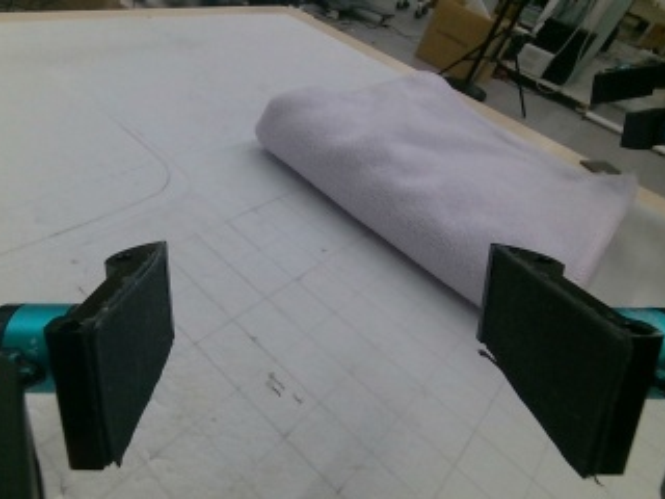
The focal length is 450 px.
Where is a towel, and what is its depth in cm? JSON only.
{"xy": [445, 177], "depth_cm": 24.0}
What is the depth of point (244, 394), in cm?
15.6
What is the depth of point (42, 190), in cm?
20.8
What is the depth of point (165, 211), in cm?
21.9
